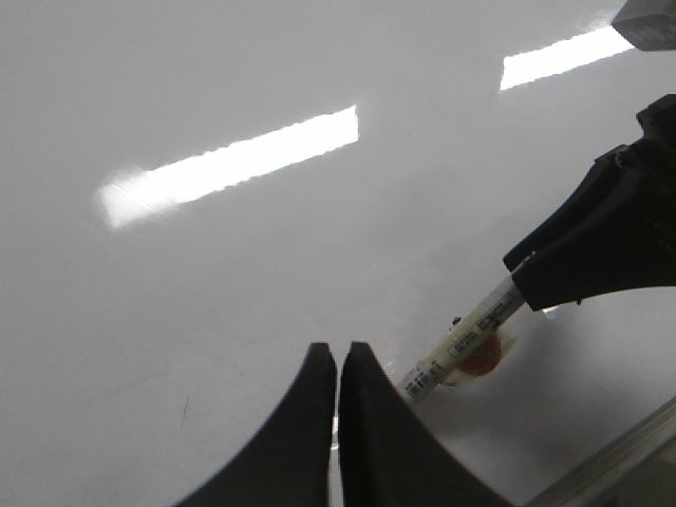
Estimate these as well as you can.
I want to know how far the surface at [79, 364] is from the surface at [593, 392]. Roughly is fine. Reply in plain English. Answer: As the crow flies, the surface at [79, 364] to the surface at [593, 392] is 0.31 m.
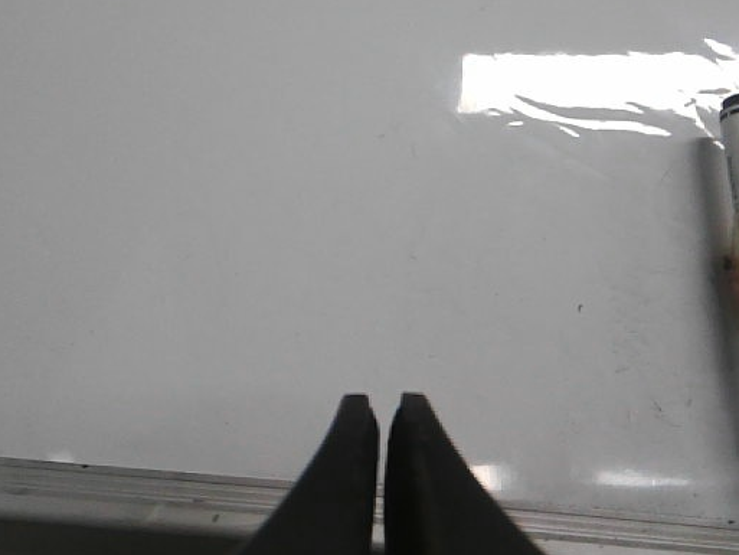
I want to know how far the surface at [538, 495] is from the surface at [272, 397]. Roughly is fine. Reply in plain English. Answer: As the crow flies, the surface at [538, 495] to the surface at [272, 397] is 0.10 m.
